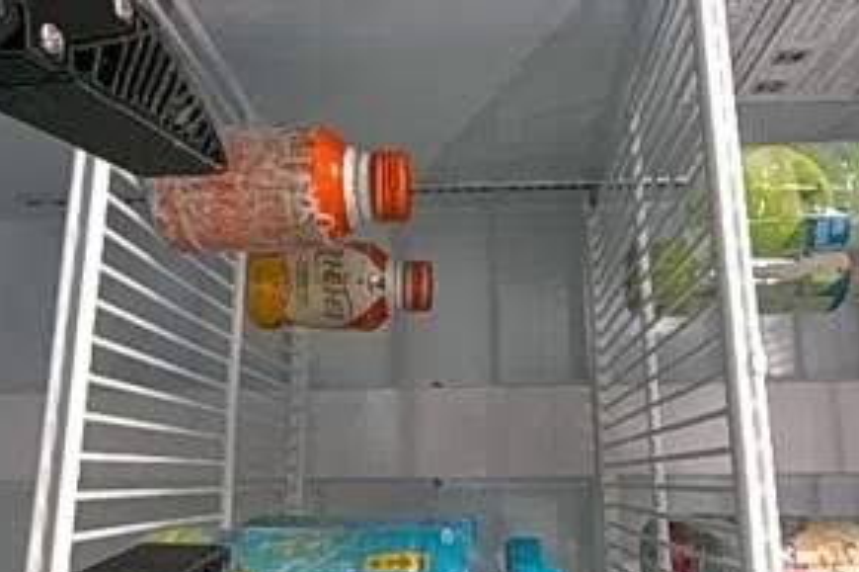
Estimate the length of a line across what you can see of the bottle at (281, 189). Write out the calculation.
Actual size ≈ 12.9 cm
Edge pixels: (152, 189), (410, 189)
Size in the image = 410 - 152 = 258 px
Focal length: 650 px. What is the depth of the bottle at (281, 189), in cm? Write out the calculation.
Distance from the camera = focal length * actual size / size in the image = 650 * 12.9 / 258 = 32.5 cm
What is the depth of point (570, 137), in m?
0.53
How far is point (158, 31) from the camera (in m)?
0.15
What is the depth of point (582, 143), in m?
0.54
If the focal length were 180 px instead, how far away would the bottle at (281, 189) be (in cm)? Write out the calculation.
Distance from the camera = focal length * actual size / size in the image = 180 * 12.9 / 258 = 9.0 cm
